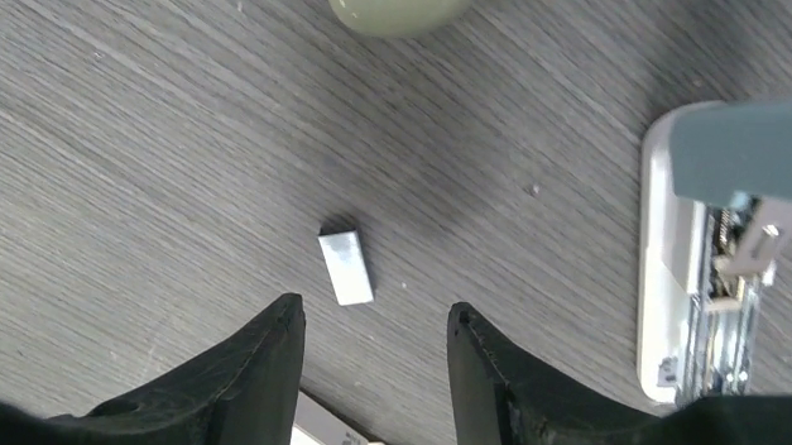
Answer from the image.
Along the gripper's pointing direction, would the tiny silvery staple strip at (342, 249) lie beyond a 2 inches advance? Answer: no
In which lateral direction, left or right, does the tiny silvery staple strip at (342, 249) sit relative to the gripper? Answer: left
